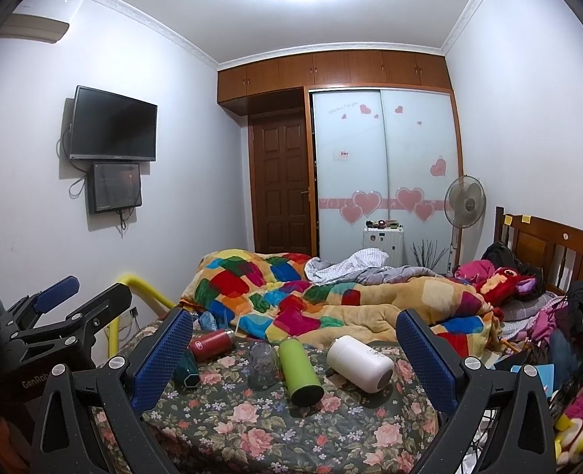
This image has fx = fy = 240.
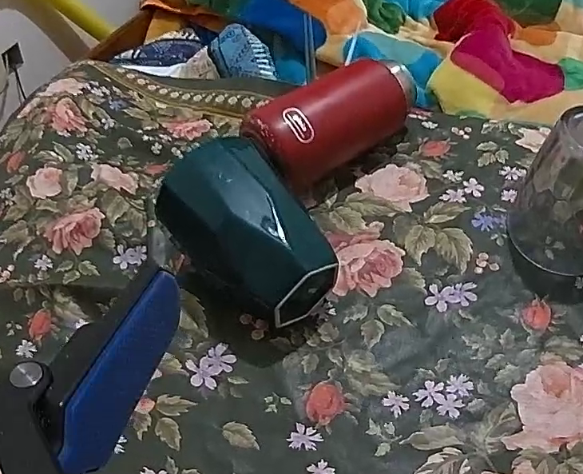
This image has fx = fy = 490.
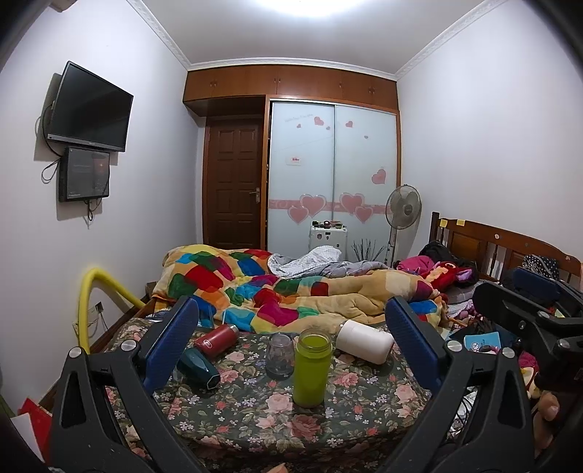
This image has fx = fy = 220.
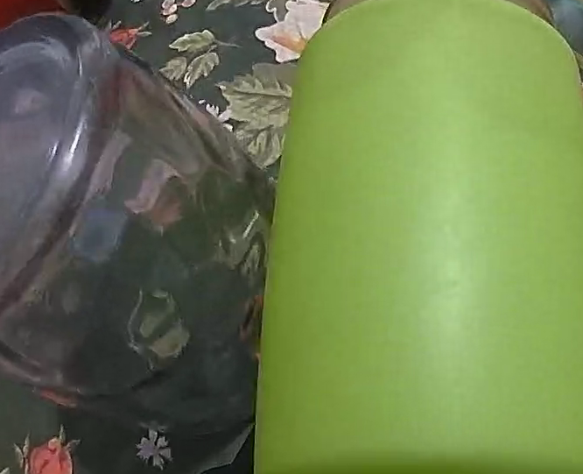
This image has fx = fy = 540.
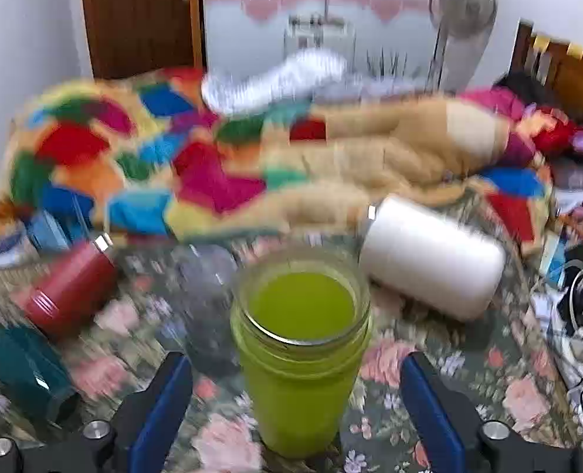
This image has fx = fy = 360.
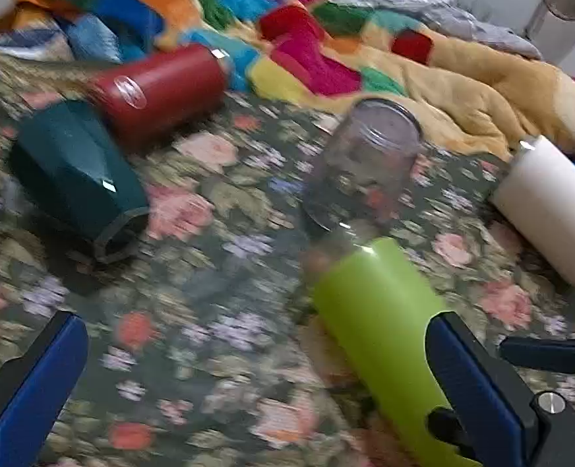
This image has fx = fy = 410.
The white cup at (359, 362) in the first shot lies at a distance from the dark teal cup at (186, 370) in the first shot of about 0.362 m.
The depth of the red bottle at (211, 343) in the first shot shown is 0.542 m.
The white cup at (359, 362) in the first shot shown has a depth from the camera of 0.407 m.
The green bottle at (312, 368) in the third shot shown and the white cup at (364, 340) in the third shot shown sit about 0.201 m from each other.
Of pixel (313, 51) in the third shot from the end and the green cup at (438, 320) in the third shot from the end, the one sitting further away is pixel (313, 51) in the third shot from the end.
